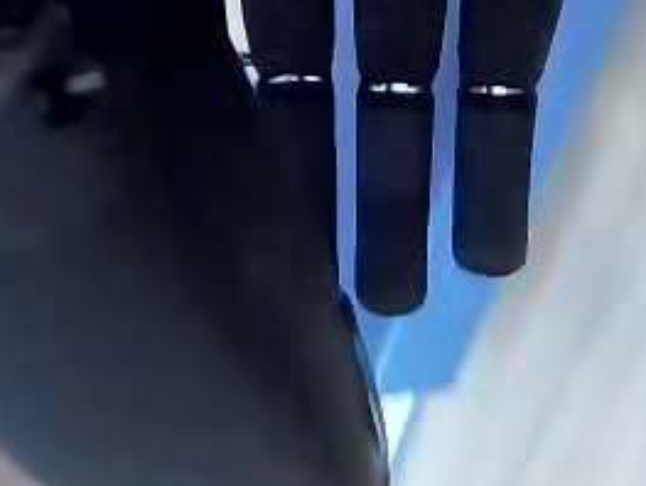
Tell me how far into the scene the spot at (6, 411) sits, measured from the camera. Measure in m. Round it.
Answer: The spot at (6, 411) sits about 0.07 meters away.
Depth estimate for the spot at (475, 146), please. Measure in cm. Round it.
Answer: Close to 14 centimeters.
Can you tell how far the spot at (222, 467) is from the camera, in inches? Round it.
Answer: Roughly 3 inches.
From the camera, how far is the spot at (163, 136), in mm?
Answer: 55 millimeters from the camera.
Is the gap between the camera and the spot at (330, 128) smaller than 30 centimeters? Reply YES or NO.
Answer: YES
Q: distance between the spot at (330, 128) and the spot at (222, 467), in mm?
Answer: Best guess: 67 millimeters.
